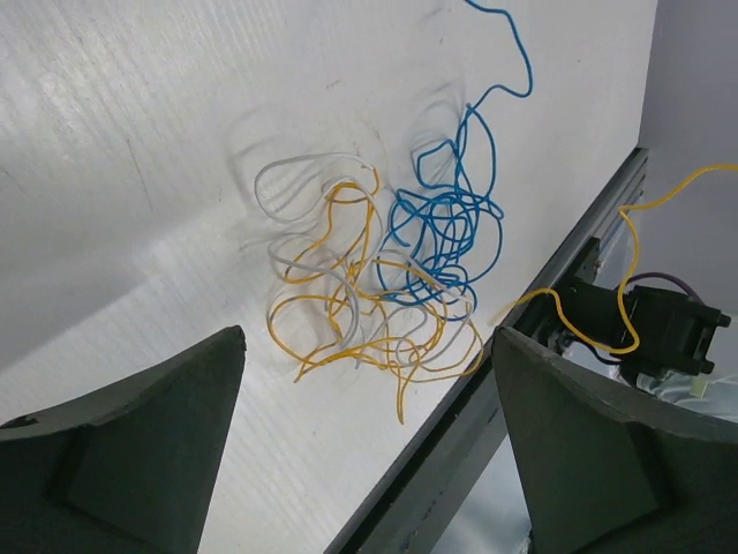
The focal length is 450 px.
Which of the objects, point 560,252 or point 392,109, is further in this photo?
point 560,252

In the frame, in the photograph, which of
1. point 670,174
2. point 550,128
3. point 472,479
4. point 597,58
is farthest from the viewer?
point 670,174

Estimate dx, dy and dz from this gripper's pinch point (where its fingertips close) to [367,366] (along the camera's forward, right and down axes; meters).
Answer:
(0.132, -0.001, 0.034)

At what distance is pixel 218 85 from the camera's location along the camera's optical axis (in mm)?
161

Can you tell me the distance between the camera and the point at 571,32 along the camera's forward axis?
0.367 meters

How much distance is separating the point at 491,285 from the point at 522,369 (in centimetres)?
27.7

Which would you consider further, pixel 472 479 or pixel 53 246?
pixel 472 479

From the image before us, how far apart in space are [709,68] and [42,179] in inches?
28.20

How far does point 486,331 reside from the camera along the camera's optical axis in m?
0.406

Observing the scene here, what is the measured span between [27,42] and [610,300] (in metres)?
0.520

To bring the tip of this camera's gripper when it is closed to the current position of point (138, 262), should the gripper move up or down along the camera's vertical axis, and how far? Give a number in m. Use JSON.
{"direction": "up", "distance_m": 0.025}

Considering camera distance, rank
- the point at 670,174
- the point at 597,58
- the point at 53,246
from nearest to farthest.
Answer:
the point at 53,246, the point at 597,58, the point at 670,174

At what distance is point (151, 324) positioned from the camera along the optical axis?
168 mm

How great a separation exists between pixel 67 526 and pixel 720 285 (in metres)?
0.897

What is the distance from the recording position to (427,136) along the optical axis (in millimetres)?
262

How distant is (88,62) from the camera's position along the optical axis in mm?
131

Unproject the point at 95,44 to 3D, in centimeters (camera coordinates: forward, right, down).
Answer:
(13.0, -8.1, -7.0)

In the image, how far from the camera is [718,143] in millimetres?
606

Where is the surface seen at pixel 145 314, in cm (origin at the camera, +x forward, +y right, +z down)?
(16.5, -8.3, 1.1)

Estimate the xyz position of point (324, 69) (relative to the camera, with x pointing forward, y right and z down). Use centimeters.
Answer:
(19.4, -2.0, -9.2)

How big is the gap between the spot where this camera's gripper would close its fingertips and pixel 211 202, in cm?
8.0

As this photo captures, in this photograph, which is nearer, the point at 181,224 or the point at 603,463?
the point at 603,463

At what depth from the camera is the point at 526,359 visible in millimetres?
116

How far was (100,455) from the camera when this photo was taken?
71 millimetres

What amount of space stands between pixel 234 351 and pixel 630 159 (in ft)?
2.272

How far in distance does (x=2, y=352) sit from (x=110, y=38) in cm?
9.9

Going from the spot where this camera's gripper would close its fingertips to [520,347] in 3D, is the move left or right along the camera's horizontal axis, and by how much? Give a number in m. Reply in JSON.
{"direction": "right", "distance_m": 0.042}
